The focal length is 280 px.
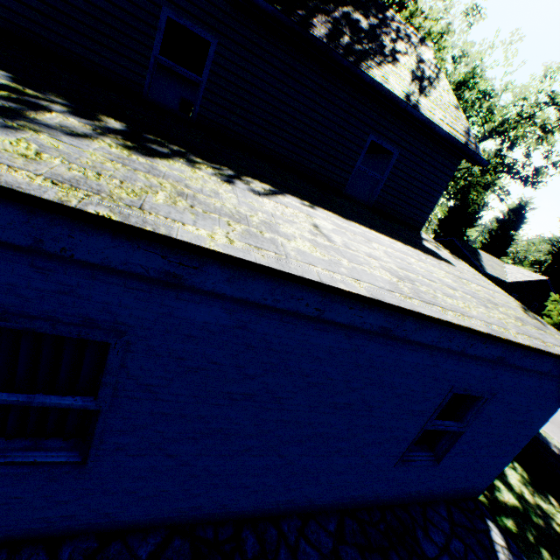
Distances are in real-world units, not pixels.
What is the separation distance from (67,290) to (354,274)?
7.80 ft

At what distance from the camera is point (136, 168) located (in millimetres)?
2475

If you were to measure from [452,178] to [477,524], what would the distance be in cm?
1498

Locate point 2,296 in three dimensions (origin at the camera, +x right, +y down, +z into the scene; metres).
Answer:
(-1.81, 0.11, 1.82)

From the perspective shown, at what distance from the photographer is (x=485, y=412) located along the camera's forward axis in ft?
14.2

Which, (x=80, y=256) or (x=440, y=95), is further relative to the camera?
(x=440, y=95)

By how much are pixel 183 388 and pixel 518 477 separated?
8.95 m

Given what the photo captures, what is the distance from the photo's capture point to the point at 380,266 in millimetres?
3443

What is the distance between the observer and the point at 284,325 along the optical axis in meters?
2.56

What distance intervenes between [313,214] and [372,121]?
455 centimetres

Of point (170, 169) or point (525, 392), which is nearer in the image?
point (170, 169)

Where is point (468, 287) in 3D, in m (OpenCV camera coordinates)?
(3.28, 0.13, 4.87)

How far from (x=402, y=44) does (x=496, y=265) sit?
1370 inches

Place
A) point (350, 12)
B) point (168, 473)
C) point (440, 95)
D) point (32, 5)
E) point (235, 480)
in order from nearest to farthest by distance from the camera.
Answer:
point (168, 473)
point (235, 480)
point (32, 5)
point (350, 12)
point (440, 95)

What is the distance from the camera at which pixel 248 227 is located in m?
2.55

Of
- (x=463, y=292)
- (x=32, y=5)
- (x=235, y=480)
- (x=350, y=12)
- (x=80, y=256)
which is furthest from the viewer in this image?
(x=350, y=12)

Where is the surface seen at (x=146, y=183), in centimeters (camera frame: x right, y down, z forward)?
(-110, -80, 232)

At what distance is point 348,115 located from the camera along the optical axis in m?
6.76

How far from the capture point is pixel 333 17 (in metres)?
6.81

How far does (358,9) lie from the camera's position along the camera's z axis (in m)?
8.34

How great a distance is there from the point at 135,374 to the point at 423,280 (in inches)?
143

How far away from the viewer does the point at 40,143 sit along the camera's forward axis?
6.69ft

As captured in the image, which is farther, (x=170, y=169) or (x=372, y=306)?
(x=170, y=169)
